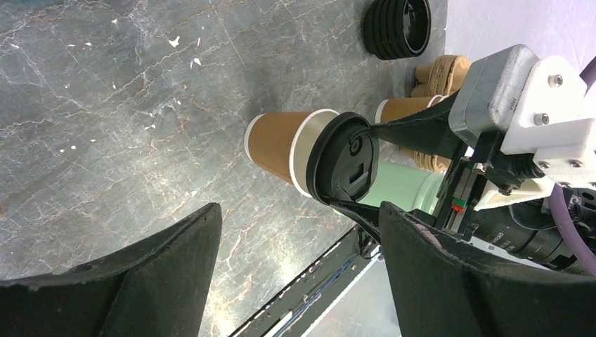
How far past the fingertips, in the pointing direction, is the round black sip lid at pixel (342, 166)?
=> Approx. 8.4 centimetres.
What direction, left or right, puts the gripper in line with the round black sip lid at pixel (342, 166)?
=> Right.
